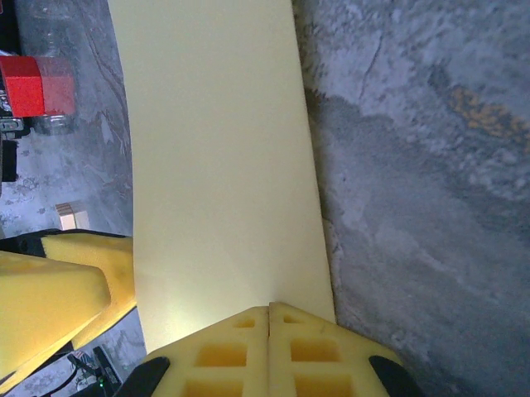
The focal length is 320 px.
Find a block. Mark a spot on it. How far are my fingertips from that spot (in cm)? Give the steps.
Where the fingertips would meet: pixel (269, 321), depth ≈ 9.3 cm
Block: pixel (21, 74), depth ≈ 32.2 cm
Forward = object depth - fingertip depth = 32.2 - 9.3 = 22.9 cm
Right of the fingertips ≈ -24.7 cm
Down from the fingertips ≈ -16.1 cm
Total distance = √(forward² + right² + down²) = √(22.9² + (-24.7)² + (-16.1)²) = 37.3 cm
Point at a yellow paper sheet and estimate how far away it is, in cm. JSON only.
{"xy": [228, 236], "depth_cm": 9.9}
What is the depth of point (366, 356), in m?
0.063
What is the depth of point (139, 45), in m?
0.118
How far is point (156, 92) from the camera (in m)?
0.114
